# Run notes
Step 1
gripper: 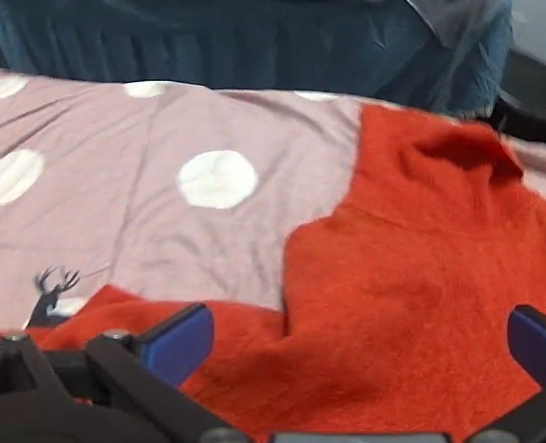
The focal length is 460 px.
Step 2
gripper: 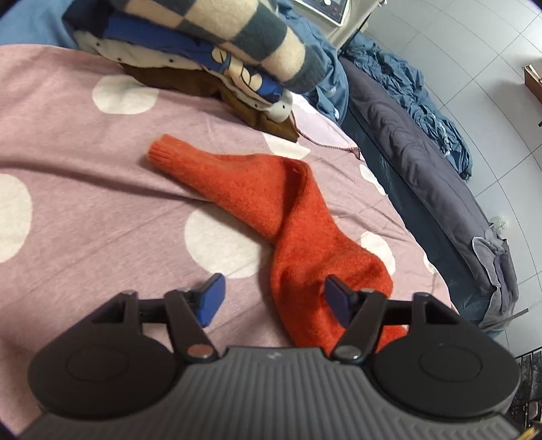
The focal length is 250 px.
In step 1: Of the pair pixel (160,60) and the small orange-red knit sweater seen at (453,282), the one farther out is pixel (160,60).
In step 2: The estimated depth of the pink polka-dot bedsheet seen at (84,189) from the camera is 0.148 m.
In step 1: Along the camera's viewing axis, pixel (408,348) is 0.295 m out.
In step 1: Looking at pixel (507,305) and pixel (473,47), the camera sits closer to pixel (507,305).
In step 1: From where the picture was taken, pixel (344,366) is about 0.267 m away.
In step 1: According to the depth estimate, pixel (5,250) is 0.328 m from the camera.
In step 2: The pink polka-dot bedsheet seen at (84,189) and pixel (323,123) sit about 0.355 m from each other.
